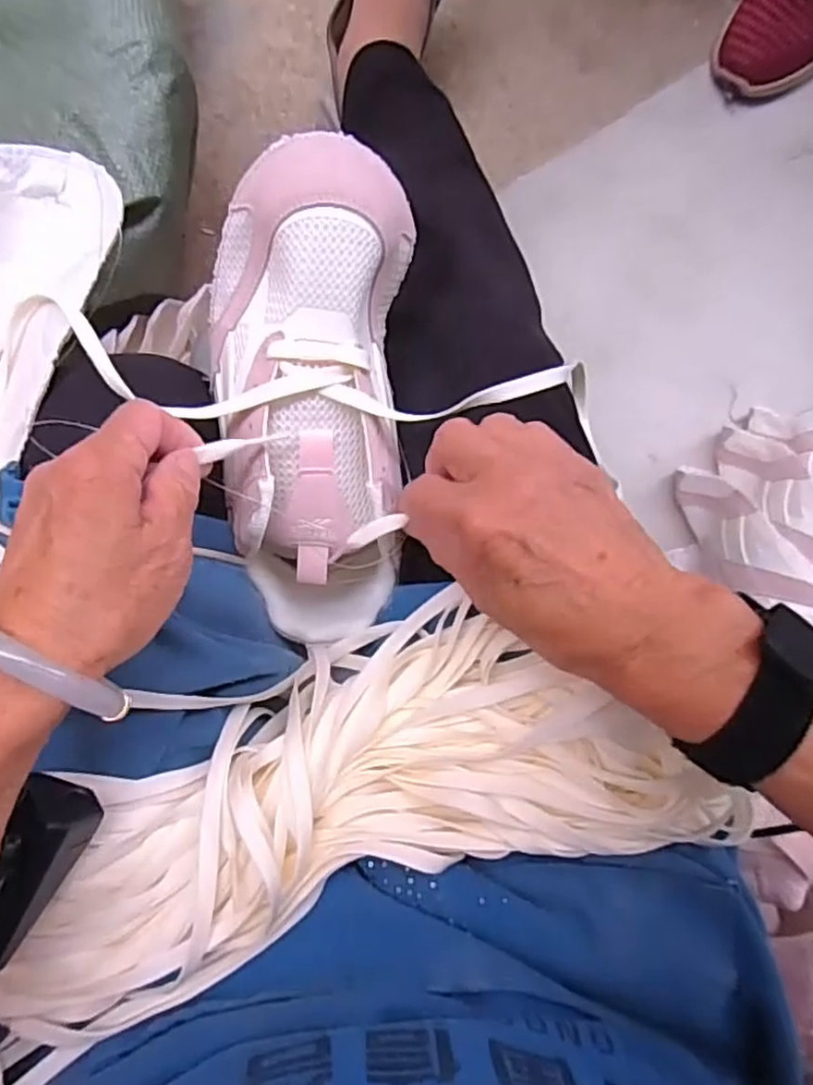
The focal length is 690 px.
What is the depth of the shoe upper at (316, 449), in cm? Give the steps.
Edges: (319, 133), (293, 641)
Real size ≈ 24.9 cm
Size in the image = √((319 − 293)² + (641 − 133)²) = 509 px
Depth = focal length × real size / size in the image = 690 × 24.9 / 509 = 33.8 cm
